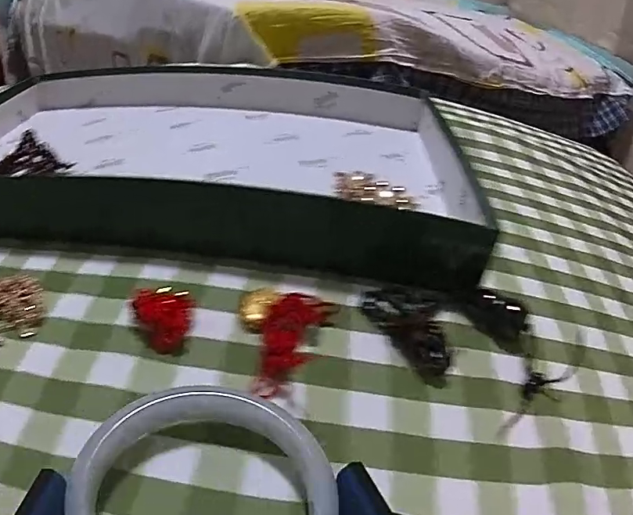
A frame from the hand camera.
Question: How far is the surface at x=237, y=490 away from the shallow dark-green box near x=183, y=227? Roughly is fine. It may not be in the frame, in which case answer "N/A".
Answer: 12 cm

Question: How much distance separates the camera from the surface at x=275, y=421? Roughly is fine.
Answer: 12 cm

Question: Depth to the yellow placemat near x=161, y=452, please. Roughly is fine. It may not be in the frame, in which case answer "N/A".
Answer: N/A

